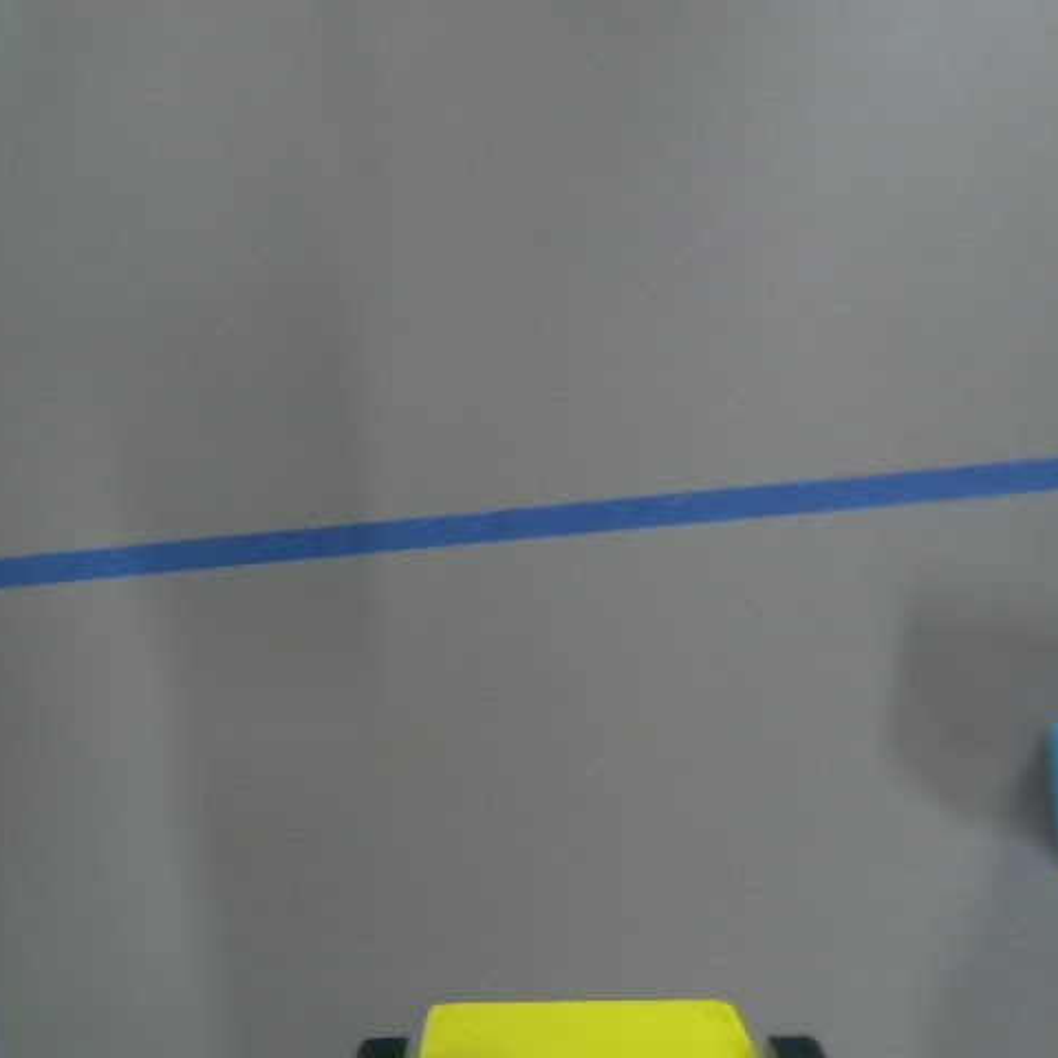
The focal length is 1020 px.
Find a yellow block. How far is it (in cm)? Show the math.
Pixel: (627, 1026)
Edge pixels: (426, 1029), (743, 1029)
Size in pixels = 743 - 426 = 317 px
True size ≈ 4.6 cm
Distance from the camera = focal length × true size / size in pixels = 1020 × 4.6 / 317 = 14.8 cm
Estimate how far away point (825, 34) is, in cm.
31.1
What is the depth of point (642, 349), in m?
0.320
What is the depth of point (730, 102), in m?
0.314
